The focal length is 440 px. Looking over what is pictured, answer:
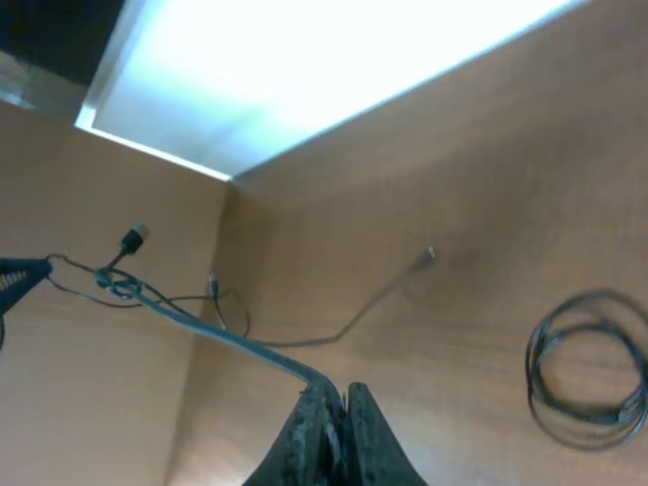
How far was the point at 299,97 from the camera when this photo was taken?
2.574 feet

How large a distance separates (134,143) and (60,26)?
0.283m

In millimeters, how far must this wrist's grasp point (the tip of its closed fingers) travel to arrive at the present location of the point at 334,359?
591

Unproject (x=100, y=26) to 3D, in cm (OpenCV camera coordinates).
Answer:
(-45.7, -44.5, 91.3)

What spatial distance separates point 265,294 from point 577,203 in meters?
0.620

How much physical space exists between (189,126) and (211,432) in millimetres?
658

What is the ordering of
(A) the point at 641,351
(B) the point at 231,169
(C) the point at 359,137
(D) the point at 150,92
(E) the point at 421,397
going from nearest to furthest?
(A) the point at 641,351
(E) the point at 421,397
(C) the point at 359,137
(D) the point at 150,92
(B) the point at 231,169

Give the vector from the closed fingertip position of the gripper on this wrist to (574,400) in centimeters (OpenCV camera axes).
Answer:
(22.0, 10.6, 28.6)

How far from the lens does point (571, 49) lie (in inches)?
18.64

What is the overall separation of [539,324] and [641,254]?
4.39 inches

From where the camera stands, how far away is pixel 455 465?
0.459 meters

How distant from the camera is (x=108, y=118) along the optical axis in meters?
0.996

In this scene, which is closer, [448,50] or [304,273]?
[448,50]

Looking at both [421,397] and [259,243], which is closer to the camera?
[421,397]

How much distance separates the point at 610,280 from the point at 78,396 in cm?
105.4

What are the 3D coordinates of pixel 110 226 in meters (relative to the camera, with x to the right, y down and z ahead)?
(-0.509, -0.040, 1.068)

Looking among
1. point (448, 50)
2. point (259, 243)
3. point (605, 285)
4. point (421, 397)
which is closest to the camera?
point (605, 285)

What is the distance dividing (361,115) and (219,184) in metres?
0.586

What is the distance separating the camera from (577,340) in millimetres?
391

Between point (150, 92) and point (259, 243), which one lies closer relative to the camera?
point (150, 92)

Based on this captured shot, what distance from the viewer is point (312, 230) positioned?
817 mm

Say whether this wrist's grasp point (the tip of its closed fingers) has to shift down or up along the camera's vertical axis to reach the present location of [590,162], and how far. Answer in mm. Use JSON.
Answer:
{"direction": "up", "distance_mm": 115}

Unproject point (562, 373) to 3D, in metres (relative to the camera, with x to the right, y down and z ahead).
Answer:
(0.221, 0.121, 0.395)

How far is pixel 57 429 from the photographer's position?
961 mm

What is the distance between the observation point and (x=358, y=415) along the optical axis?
75 mm

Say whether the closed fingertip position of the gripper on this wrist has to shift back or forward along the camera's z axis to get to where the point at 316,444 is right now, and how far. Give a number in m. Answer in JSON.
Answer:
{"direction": "back", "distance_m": 0.028}

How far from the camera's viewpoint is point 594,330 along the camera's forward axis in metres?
0.381
